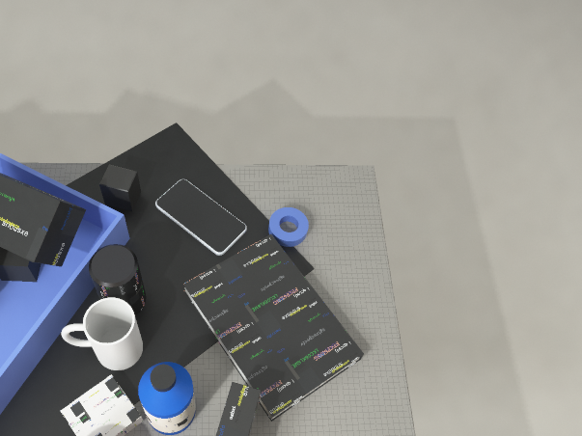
Operator: what is distance of the mug at 107,329 to the camera
Measure in cm.
Robot: I'd say 91.2 centimetres.
Operator: what is distance of the box at 101,416 to the camera
Measure in cm.
Robot: I'd say 83.5 centimetres.
Operator: what is distance of point 293,387 to the camera
Measure in cm.
Robot: I'd say 88.4 centimetres.
